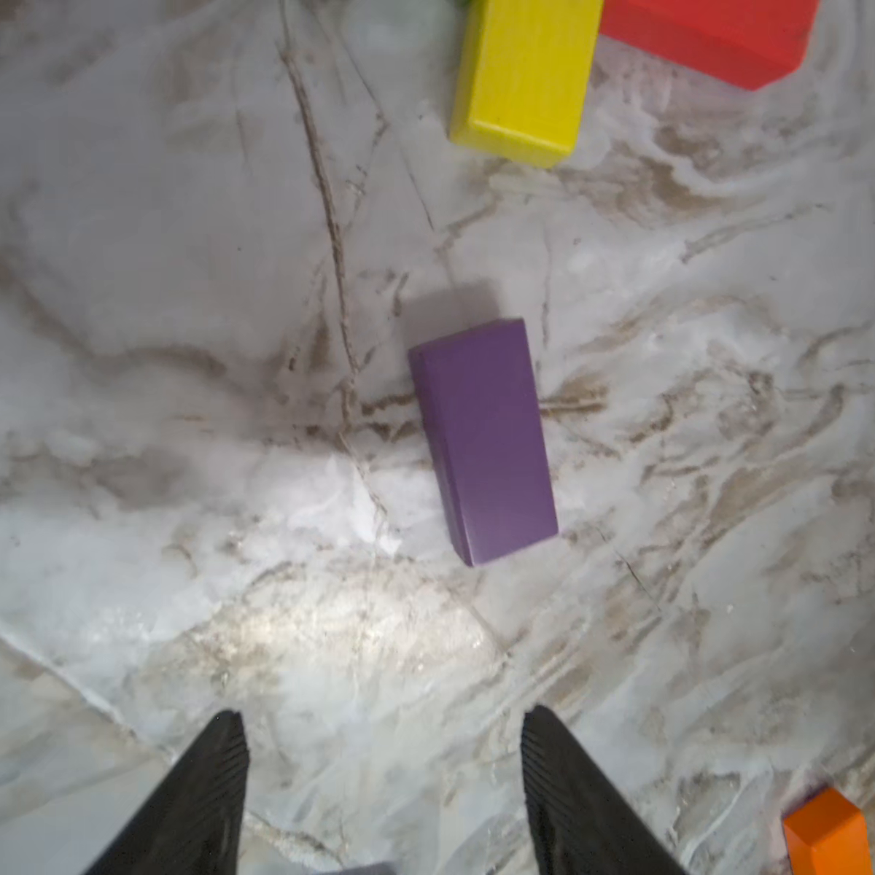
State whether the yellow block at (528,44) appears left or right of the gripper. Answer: right
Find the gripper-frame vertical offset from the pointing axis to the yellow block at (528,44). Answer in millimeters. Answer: up by 116 millimeters
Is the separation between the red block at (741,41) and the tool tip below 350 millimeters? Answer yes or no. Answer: yes
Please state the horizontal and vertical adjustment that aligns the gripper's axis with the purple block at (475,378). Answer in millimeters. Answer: right by 23 millimeters, then up by 47 millimeters
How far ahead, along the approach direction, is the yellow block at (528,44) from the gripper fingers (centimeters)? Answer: 8 centimeters
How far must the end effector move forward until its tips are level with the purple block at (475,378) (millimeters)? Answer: 60 millimeters
